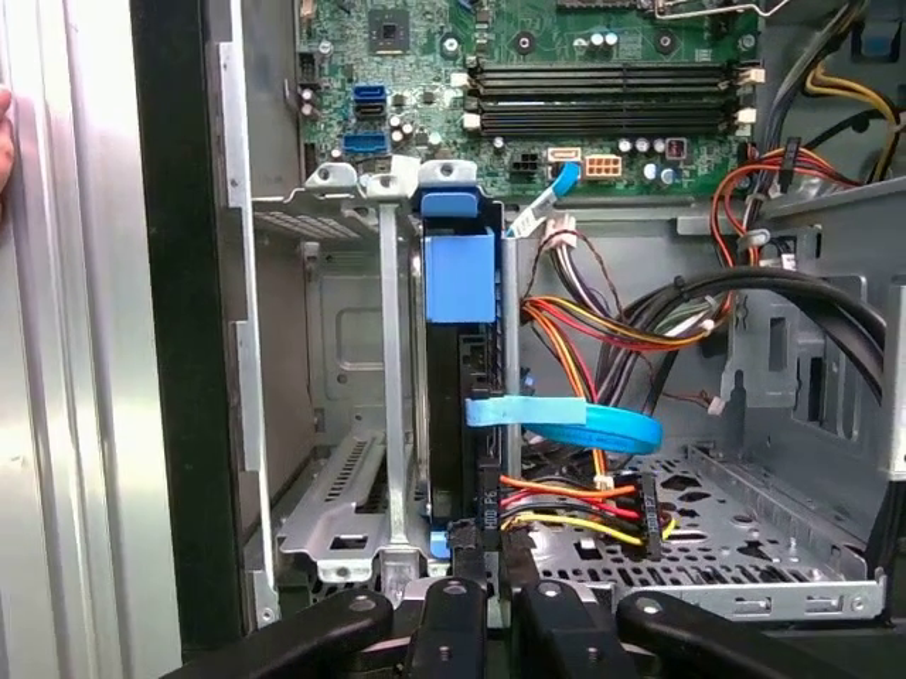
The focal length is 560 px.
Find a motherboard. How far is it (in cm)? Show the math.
Position in the image: (524, 88)
Endpoints: (299, 100), (750, 100)
Size in pixels = 750 − 299 = 451 px
Actual size ≈ 23.3 cm
Distance = focal length × actual size ÷ size in pixels = 560 × 23.3 ÷ 451 = 28.9 cm
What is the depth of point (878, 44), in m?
0.308
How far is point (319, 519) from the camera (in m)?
0.204
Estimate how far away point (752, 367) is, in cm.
27.6
